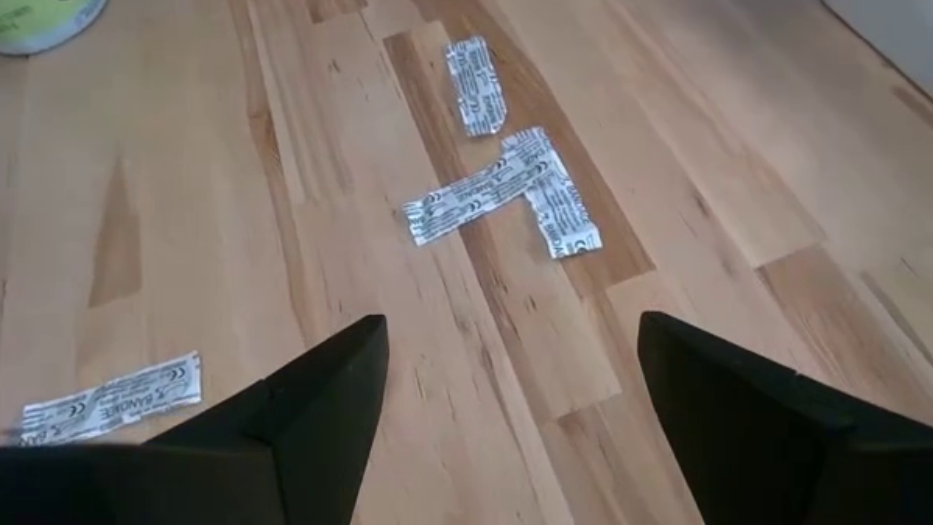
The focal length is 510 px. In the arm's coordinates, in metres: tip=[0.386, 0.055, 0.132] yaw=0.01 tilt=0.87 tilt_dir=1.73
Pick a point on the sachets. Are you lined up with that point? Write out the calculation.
Sachets: pixel (505, 183)
Spot straight below the gripper: (548, 430)
Offset right in the picture ~ -0.016 m
Offset up in the picture ~ 0.135 m
Picture right, in the arm's axes = (cos(yaw), sin(yaw)) = (cos(0.01), sin(0.01)) = (1.000, 0.010)
Picture up, in the arm's axes = (-sin(yaw), cos(yaw)) = (-0.010, 1.000)
Move = offset right * picture right + offset up * picture up = -0.016 * (1.000, 0.010) + 0.135 * (-0.010, 1.000) = (-0.017, 0.135) m
New position = tip + move = (0.386, 0.055) + (-0.017, 0.135) = (0.369, 0.190) m
Distance to move = sqrt((-0.017)**2 + 0.135**2) = 0.136 m
Lined up (within 0.02 m)? 0.136 >= 0.02, so no
